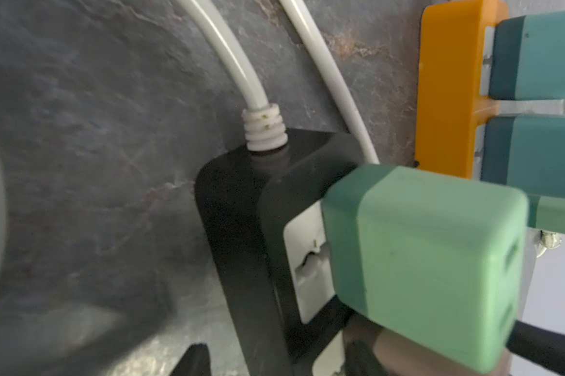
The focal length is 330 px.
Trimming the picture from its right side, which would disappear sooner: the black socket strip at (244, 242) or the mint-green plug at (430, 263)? the mint-green plug
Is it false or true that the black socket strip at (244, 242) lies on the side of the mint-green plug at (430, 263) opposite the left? false
